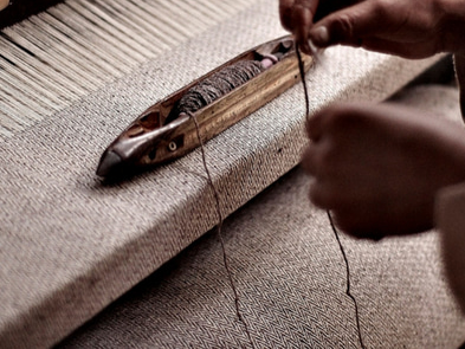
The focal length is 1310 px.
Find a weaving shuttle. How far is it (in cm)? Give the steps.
Pixel: (211, 118)
Edges: (97, 173), (308, 55)
Span in pixels = √((308 - 97)² + (173 - 55)²) = 242 px
Physical span ≈ 22.0 cm
Distance = focal length × physical span / span in pixels = 1310 × 22.0 / 242 = 119.1 cm
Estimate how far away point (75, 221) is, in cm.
108.9
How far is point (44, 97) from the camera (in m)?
1.232
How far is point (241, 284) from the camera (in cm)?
124.5
